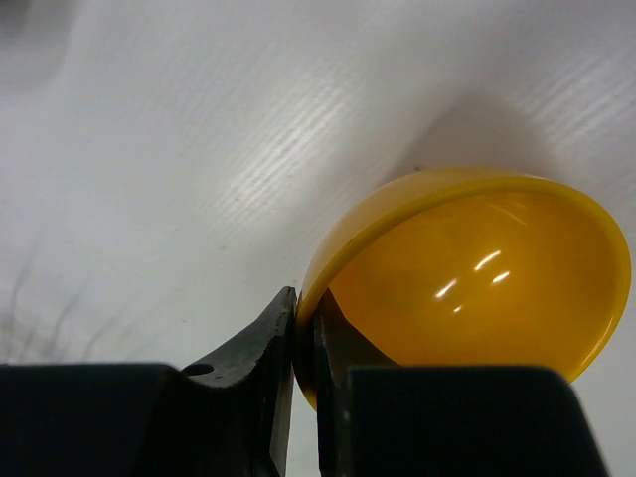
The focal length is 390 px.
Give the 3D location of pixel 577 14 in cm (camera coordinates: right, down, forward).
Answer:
(8.4, -7.4, 12.6)

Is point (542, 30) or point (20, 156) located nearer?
point (542, 30)

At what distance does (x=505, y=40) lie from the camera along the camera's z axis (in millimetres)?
135

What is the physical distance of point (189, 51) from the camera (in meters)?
0.17

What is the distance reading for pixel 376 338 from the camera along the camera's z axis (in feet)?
0.56

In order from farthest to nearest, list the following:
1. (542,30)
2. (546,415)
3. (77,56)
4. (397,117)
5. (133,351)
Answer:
1. (133,351)
2. (77,56)
3. (397,117)
4. (542,30)
5. (546,415)

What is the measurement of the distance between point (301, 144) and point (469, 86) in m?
0.07

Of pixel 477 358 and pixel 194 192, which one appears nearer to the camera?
pixel 477 358

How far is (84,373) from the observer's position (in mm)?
34

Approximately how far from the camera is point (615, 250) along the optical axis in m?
0.12

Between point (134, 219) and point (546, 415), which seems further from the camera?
point (134, 219)

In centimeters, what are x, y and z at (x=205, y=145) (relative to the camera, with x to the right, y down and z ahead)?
(-5.6, -4.7, 19.0)

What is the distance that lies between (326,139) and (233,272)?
99mm

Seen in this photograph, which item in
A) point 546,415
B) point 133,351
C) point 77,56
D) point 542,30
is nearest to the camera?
point 546,415

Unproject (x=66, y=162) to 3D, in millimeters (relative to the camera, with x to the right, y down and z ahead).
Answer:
(-145, -45, 222)

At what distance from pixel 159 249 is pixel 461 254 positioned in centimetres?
17.1

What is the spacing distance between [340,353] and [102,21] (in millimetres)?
183

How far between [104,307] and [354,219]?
237 mm

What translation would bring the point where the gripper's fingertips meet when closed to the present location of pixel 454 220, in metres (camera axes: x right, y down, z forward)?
(0.061, -0.028, 0.014)

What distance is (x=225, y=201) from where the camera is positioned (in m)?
0.20

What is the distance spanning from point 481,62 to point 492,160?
0.123 feet

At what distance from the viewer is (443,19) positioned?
137mm

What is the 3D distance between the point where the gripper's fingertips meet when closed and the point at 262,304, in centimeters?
8.9

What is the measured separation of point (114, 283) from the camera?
263mm

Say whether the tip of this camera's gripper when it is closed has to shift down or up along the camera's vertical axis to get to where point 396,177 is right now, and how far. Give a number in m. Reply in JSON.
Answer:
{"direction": "up", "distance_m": 0.047}

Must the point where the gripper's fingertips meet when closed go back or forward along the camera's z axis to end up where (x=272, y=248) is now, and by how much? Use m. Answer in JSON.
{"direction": "forward", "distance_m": 0.060}

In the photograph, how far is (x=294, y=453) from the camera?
29.0 centimetres
